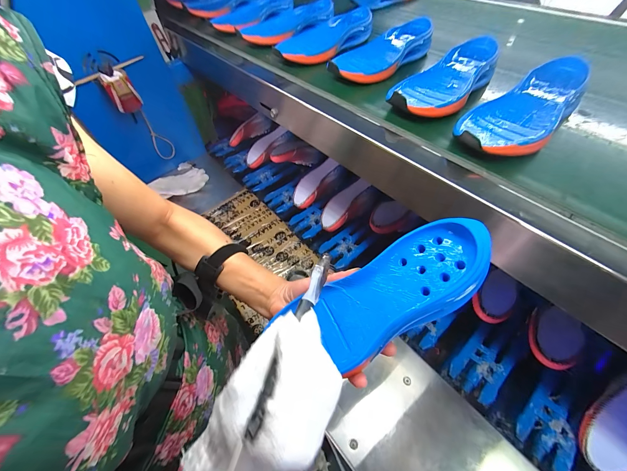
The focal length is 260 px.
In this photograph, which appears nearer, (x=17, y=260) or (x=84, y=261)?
(x=17, y=260)

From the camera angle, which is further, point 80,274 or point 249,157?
point 249,157

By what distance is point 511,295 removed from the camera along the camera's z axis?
20.27 inches

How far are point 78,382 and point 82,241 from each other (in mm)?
90

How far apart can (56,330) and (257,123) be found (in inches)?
40.60

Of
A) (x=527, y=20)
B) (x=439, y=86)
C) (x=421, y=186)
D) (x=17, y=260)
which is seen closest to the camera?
(x=17, y=260)

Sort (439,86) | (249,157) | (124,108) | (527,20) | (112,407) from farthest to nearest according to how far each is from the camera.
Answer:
(249,157) > (124,108) > (527,20) > (439,86) > (112,407)

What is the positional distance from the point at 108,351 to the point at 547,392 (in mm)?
748

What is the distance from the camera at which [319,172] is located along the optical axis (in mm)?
851

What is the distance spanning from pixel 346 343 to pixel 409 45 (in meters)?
0.533

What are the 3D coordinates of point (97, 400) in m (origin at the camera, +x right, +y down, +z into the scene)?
(-0.147, 0.112, 0.180)

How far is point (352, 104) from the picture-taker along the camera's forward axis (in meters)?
0.442

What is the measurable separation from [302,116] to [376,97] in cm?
13.3

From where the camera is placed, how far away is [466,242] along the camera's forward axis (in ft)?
0.815

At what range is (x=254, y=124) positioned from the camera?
105.5cm

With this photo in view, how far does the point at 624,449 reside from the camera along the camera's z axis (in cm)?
44.6

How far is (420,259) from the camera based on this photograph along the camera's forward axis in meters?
0.269

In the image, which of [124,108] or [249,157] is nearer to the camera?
[124,108]

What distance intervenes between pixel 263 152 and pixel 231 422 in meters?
0.893

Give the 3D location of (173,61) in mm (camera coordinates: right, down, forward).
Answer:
(-428, -532, 808)

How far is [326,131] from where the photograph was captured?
0.445 metres

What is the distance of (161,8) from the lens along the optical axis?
0.791 metres

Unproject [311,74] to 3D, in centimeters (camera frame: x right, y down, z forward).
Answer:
(-0.2, -31.8, 52.1)
